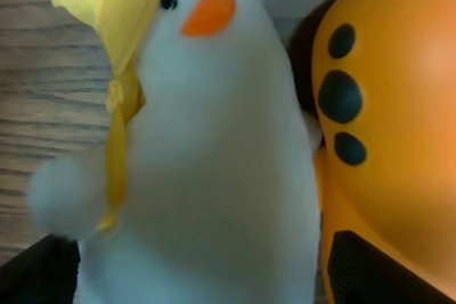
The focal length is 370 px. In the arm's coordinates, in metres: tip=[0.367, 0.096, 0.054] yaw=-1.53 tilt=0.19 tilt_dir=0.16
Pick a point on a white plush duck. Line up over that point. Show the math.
White plush duck: at (198, 254)
Where the gripper would land: (196, 252)
Gap right in the picture ≈ 0.000 m
Gap up in the picture ≈ 0.001 m
Picture right, in the arm's axes = (cos(yaw), sin(yaw)) = (cos(-1.53), sin(-1.53)) = (0.041, -0.999)
Picture up, in the arm's axes = (-sin(yaw), cos(yaw)) = (0.999, 0.041)
Move = gap right * picture right + gap up * picture up = 0.000 * (0.041, -0.999) + 0.001 * (0.999, 0.041) = (0.001, 0.000) m
New position = tip + move = (0.367, 0.096) + (0.001, 0.000) = (0.368, 0.096) m
Distance to move = sqrt(0.001^2 + 0.000^2) = 0.001 m
Lined up to begin with (within 0.02 m)? 0.001 < 0.02, so yes
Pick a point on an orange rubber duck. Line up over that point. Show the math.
Orange rubber duck: at (440, 50)
Where the gripper would land: (196, 252)
Gap right in the picture ≈ 0.054 m
Gap up in the picture ≈ 0.052 m
Picture right, in the arm's axes = (cos(yaw), sin(yaw)) = (cos(-1.53), sin(-1.53)) = (0.041, -0.999)
Picture up, in the arm's axes = (-sin(yaw), cos(yaw)) = (0.999, 0.041)
Move = gap right * picture right + gap up * picture up = 0.054 * (0.041, -0.999) + 0.052 * (0.999, 0.041) = (0.054, -0.052) m
New position = tip + move = (0.367, 0.096) + (0.054, -0.052) = (0.421, 0.044) m
Distance to move = sqrt(0.054^2 + (-0.052)^2) = 0.075 m
Lined up to begin with (within 0.02 m)? 0.075 >= 0.02, so no
